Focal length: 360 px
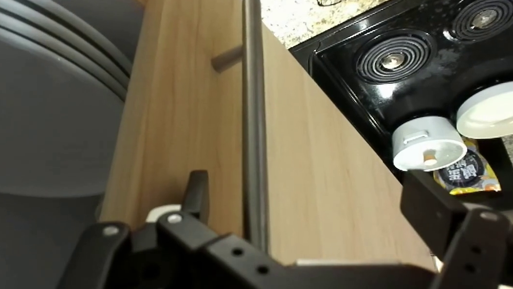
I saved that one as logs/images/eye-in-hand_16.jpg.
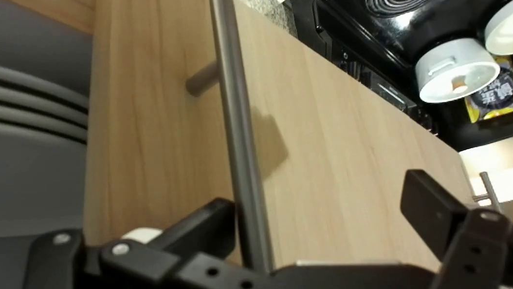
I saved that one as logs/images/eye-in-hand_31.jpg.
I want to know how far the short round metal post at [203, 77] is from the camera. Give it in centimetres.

17.2 centimetres

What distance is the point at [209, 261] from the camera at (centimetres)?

9.0 centimetres

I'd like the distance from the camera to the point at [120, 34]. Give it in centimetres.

16.0 centimetres

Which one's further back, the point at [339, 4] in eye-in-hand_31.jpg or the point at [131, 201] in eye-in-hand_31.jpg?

the point at [339, 4] in eye-in-hand_31.jpg

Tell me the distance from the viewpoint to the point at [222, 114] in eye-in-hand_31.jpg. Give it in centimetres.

19.0 centimetres

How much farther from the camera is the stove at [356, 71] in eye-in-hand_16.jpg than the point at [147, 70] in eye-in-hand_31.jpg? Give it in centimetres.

98.9 centimetres

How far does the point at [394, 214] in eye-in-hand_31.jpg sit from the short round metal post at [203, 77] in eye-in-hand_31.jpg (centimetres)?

22.4 centimetres

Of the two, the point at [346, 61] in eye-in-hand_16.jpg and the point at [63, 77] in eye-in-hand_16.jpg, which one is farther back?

the point at [346, 61] in eye-in-hand_16.jpg

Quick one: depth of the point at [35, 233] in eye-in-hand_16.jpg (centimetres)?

33.8 centimetres

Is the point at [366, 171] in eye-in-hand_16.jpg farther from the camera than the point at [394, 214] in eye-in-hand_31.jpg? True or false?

true

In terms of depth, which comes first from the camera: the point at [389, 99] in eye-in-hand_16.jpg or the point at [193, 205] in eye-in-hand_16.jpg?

the point at [193, 205] in eye-in-hand_16.jpg

